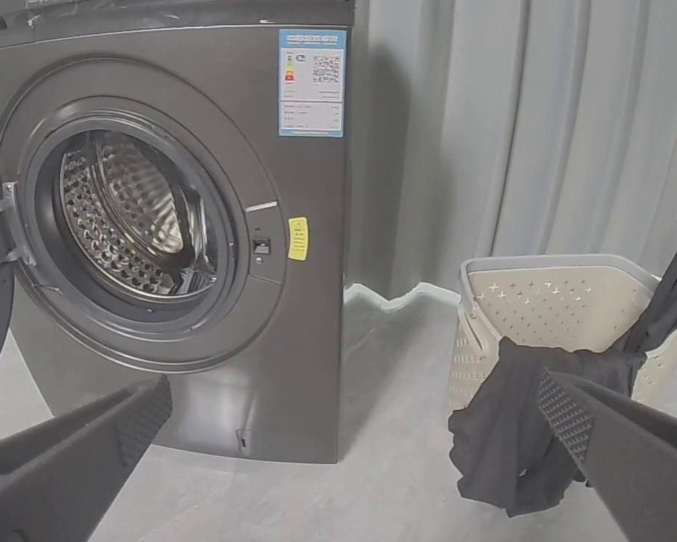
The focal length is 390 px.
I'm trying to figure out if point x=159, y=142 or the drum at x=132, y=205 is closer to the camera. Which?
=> point x=159, y=142
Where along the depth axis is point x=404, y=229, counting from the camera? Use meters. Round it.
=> approx. 1.02 m
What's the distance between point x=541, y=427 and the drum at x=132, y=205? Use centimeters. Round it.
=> approx. 78 cm
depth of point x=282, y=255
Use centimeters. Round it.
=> approx. 47 cm
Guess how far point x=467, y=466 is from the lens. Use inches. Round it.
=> approx. 22 in
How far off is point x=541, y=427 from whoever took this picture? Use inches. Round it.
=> approx. 19 in
